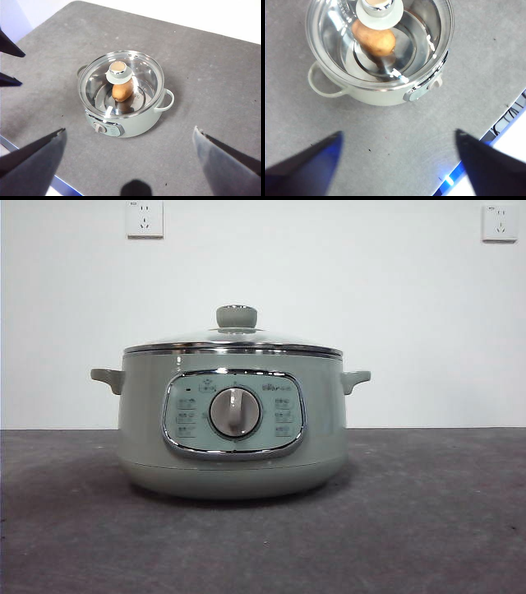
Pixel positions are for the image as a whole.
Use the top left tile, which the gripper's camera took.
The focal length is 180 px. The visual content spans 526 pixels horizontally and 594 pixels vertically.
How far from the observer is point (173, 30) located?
2.752 ft

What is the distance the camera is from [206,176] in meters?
0.116

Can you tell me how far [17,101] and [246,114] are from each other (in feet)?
2.549

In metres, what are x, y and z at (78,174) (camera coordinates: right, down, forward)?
(-0.151, 0.213, 0.509)

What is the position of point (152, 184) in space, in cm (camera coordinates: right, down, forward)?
(4.8, 22.7, 48.2)

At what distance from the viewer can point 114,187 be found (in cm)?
48.4

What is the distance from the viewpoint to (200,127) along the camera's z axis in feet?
1.839

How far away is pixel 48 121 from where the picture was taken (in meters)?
0.612

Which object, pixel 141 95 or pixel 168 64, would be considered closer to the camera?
pixel 141 95

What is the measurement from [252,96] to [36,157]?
67.5cm

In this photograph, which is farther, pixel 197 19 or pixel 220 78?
pixel 197 19

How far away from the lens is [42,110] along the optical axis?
0.638 meters

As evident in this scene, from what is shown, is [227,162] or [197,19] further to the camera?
[197,19]

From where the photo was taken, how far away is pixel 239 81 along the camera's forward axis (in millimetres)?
643

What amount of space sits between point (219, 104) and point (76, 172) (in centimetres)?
48.4

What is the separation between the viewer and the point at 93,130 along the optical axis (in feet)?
1.910

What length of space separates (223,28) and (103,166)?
0.714 m
